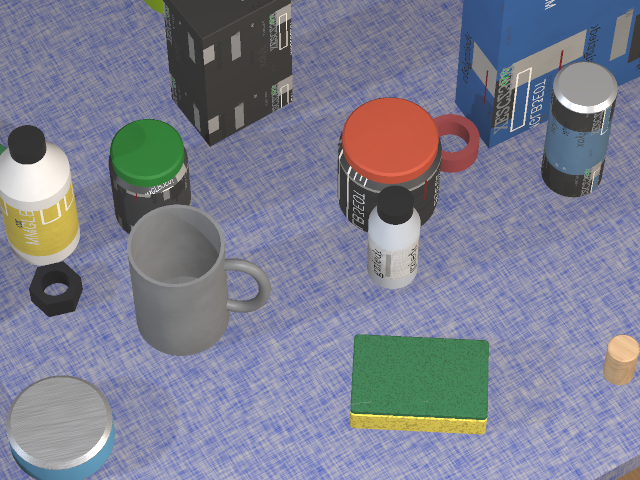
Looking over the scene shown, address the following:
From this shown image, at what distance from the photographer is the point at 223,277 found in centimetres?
187.8

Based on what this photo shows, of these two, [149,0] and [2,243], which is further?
[149,0]

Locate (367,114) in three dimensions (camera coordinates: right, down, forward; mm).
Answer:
(40, -105, 1947)

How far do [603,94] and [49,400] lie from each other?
51.5cm

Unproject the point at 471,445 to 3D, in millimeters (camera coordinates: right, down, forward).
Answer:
(123, 167, 1887)

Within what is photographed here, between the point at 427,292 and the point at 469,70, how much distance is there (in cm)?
19.7

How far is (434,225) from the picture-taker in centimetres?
200.0

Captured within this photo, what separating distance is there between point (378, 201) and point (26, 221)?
0.957 ft

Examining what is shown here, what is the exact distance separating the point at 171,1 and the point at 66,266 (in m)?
0.239

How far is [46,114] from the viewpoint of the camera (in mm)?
2063

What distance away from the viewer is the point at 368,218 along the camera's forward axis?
6.464 feet

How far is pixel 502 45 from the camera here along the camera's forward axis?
1917 mm

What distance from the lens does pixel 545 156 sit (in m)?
1.993

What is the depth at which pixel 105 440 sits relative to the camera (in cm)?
185.4

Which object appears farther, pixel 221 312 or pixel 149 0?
pixel 149 0

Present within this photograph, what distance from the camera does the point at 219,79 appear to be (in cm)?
197.2

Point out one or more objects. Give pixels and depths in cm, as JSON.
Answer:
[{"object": "can", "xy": [578, 128], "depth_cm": 192.3}]

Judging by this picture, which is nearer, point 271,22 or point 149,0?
point 271,22
